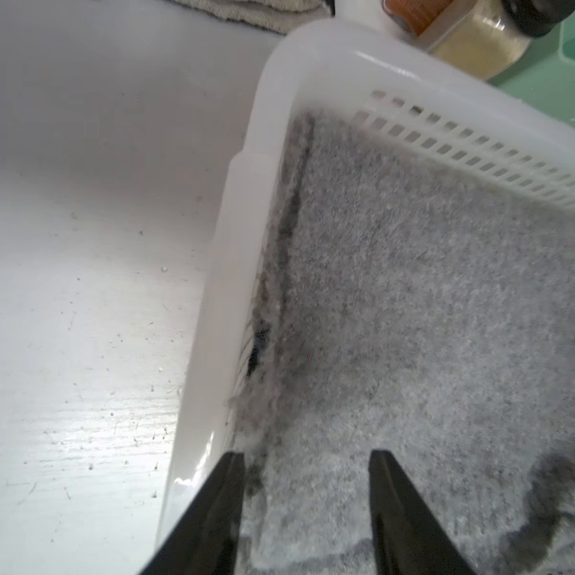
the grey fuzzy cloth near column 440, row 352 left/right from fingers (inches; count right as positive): 2.5
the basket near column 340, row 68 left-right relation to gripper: right
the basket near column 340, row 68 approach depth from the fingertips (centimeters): 8.6
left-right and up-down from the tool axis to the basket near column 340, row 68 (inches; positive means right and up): 0.5, 4.0
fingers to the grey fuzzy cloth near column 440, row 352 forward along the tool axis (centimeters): 6.3
